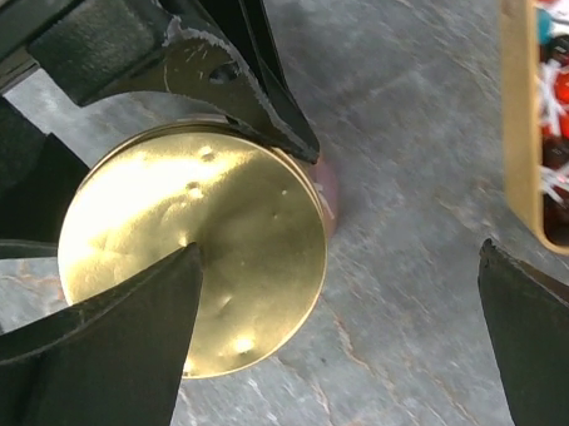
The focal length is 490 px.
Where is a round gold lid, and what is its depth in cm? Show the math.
Pixel: (179, 186)
Endpoints: (90, 174), (308, 312)
Size in pixels = √((308 - 90)² + (312 - 174)²) = 258 px
True size ≈ 8.0 cm
Depth = focal length × true size / size in pixels = 490 × 8.0 / 258 = 15.2 cm
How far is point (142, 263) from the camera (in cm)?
15.0
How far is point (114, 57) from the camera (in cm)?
7.8
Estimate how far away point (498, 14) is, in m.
0.20
